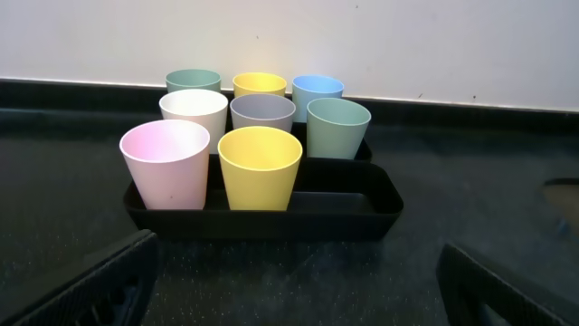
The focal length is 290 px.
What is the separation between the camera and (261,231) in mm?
272

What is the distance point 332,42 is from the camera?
43.7 centimetres

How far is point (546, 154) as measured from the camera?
0.48 meters

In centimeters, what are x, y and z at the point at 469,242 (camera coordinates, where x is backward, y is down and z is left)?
(-30.1, 8.1, -19.3)

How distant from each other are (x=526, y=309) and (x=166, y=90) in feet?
1.58

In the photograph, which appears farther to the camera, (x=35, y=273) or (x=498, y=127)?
(x=498, y=127)

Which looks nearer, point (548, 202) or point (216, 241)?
point (216, 241)

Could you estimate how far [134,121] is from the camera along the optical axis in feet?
1.49

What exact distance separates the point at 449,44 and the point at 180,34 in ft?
1.33

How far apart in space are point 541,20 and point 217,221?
1.813 ft

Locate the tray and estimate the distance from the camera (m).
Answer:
[270,222], 0.264 m

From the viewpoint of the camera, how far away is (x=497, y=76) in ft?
1.59

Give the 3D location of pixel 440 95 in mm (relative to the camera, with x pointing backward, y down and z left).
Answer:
(-496, -116, -267)

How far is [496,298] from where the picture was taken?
0.234 ft

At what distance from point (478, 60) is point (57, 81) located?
26.16 inches

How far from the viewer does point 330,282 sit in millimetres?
249

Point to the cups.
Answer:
[260,167]

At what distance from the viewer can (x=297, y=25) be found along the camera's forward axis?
421mm

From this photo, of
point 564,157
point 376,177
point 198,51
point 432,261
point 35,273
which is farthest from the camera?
point 564,157
